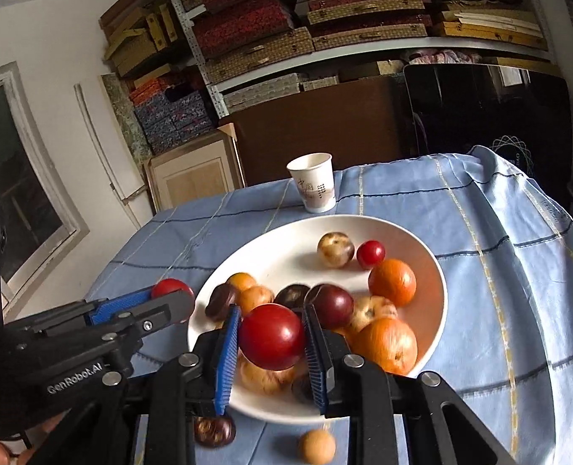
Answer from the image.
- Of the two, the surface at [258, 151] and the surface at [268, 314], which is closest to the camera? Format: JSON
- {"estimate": "surface at [268, 314]"}
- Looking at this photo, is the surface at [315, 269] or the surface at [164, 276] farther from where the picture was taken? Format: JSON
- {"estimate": "surface at [164, 276]"}
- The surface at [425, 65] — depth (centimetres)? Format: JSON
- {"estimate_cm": 78.6}
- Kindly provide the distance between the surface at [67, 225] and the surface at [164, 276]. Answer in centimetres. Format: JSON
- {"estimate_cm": 117.7}
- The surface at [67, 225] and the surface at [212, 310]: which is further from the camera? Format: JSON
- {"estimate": "surface at [67, 225]"}
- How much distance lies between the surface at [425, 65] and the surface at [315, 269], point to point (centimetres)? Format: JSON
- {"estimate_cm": 102.8}
